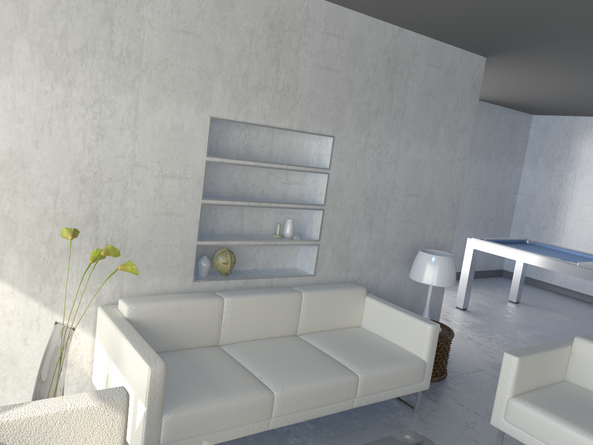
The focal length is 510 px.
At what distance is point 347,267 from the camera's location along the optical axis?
3815 mm

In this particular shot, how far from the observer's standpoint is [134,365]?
226cm

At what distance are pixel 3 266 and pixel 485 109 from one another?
627cm

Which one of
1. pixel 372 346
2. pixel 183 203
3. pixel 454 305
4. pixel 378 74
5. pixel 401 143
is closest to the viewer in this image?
pixel 183 203

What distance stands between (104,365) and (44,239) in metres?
0.71

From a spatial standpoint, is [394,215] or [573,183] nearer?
[394,215]

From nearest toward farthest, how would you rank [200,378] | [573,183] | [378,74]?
[200,378] < [378,74] < [573,183]

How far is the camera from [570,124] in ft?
23.7

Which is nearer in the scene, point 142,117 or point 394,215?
point 142,117

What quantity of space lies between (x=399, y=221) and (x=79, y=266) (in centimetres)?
239

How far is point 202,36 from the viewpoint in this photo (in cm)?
284

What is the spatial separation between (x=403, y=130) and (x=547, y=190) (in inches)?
181

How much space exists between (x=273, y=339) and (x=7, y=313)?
4.80ft

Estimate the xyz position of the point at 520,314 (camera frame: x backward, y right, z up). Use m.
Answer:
(-5.97, 2.60, -1.07)

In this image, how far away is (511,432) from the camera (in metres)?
2.82

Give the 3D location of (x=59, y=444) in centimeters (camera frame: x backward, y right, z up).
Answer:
(-176, -81, -76)

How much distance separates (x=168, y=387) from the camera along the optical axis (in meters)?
2.41

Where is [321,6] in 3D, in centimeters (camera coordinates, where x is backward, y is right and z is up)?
(-324, 16, 136)

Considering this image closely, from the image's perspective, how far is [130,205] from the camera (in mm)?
2789

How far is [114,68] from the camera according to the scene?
8.55ft

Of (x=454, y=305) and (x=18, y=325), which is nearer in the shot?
(x=18, y=325)

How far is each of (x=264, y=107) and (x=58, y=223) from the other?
4.44 feet

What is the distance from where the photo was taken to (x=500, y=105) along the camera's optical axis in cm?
713
